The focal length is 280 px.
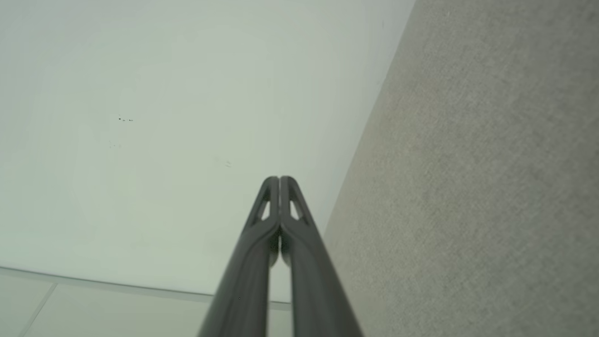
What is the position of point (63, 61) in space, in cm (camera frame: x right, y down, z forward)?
(-45.9, -20.9, 48.5)

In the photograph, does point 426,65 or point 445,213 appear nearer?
point 445,213

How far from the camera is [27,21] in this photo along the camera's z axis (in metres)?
0.446

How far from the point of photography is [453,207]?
0.661 ft

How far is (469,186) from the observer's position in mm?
190

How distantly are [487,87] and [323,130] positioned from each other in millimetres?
423

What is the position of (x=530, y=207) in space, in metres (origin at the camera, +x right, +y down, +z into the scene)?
(0.121, 0.020, 0.149)

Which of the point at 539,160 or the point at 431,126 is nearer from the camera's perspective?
the point at 539,160

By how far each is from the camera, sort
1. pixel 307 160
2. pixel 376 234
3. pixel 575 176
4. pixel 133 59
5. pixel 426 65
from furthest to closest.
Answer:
1. pixel 307 160
2. pixel 133 59
3. pixel 376 234
4. pixel 426 65
5. pixel 575 176

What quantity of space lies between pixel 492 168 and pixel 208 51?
503 millimetres

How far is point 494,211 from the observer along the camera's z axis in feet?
0.555

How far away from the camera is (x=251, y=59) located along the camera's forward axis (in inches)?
21.01

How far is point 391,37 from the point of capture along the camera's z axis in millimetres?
531

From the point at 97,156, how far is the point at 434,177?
2.223 feet

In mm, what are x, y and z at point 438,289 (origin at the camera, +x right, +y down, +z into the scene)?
(101, 88, 204)

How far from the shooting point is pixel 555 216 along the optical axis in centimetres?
13.7

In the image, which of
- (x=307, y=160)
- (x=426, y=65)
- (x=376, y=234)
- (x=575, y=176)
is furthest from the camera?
(x=307, y=160)

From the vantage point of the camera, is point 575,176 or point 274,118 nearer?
point 575,176

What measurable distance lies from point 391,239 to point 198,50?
472 mm

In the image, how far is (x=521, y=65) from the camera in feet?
0.537

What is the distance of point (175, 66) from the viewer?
0.513m

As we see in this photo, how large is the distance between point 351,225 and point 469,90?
250 millimetres

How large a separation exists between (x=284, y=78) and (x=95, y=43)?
0.367m
